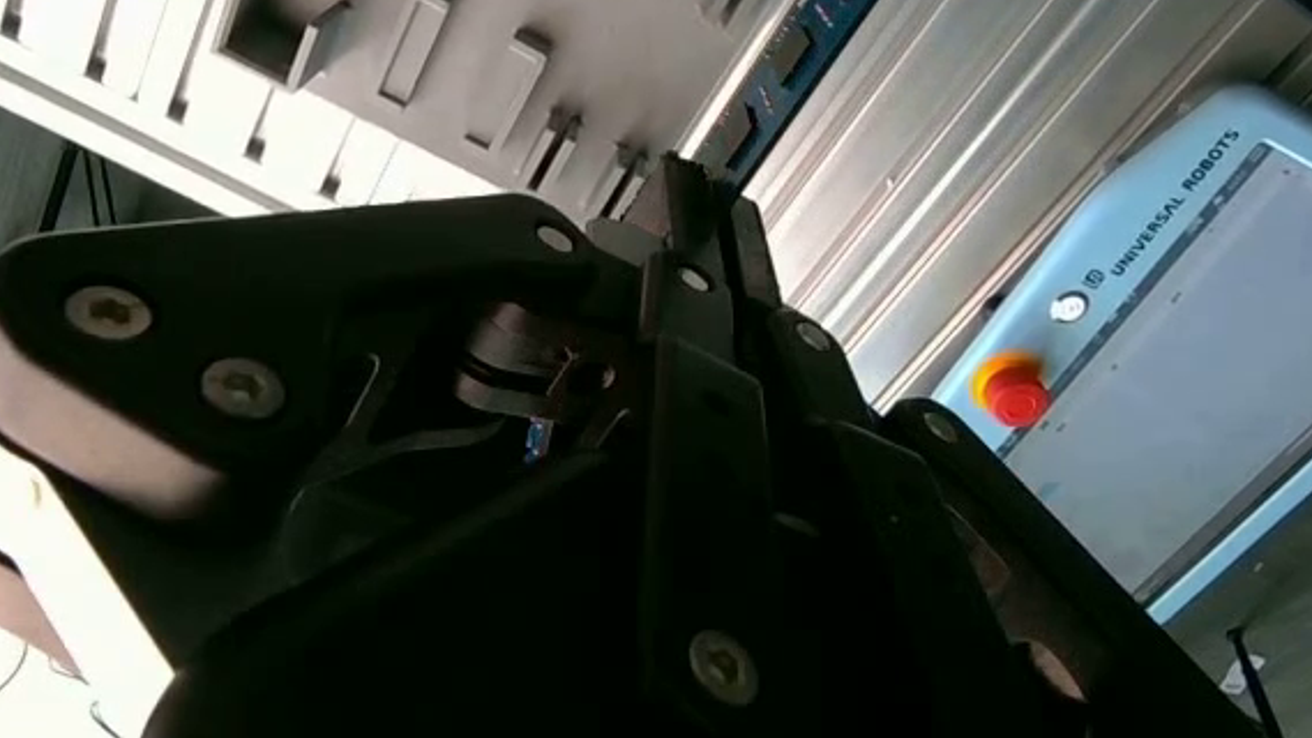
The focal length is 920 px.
Q: For a two-finger grasp, how wide is the red button?
A. 4 cm
B. 3 cm
A: B.
